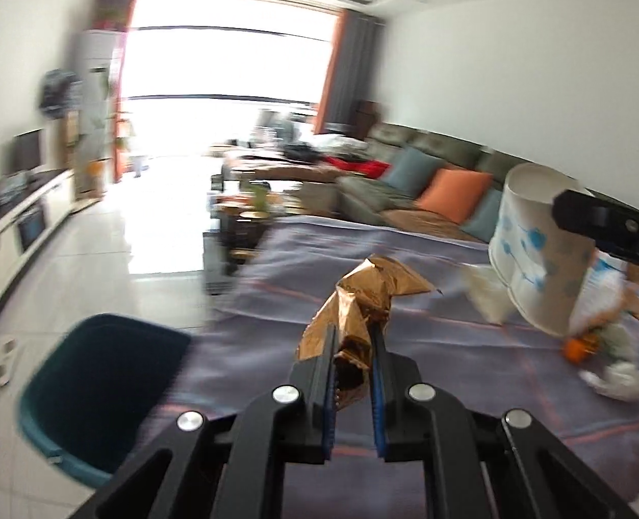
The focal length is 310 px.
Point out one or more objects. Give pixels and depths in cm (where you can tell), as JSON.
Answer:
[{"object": "orange scrap", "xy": [576, 350], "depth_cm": 23.5}, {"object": "teal plastic bin", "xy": [100, 389]}, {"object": "grey-purple checked cloth", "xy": [304, 282], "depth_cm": 31.3}, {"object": "crumpled gold foil wrapper", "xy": [362, 295], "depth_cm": 13.0}]

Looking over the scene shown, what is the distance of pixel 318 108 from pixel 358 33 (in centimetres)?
110.4

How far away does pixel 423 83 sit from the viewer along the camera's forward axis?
8.597 ft

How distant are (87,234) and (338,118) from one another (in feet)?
9.700

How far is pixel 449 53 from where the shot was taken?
2246 mm

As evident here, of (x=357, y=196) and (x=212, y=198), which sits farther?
(x=357, y=196)

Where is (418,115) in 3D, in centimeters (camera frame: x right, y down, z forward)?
(94.2, -140.8, 272.4)

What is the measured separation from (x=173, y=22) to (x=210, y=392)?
189.39 inches

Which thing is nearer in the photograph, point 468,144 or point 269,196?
point 269,196

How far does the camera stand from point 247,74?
3.962 meters

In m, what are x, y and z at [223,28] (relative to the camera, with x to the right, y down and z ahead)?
(-1.486, -3.248, 3.435)

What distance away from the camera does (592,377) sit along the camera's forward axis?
210 millimetres

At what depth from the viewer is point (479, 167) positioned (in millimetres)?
1895

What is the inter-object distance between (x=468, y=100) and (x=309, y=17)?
2.533 metres

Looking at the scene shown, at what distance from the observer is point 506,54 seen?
169.1cm

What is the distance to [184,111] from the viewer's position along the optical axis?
388.8 centimetres

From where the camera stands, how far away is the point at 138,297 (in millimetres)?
1362

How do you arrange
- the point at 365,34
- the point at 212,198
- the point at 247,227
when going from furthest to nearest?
the point at 365,34 > the point at 212,198 > the point at 247,227
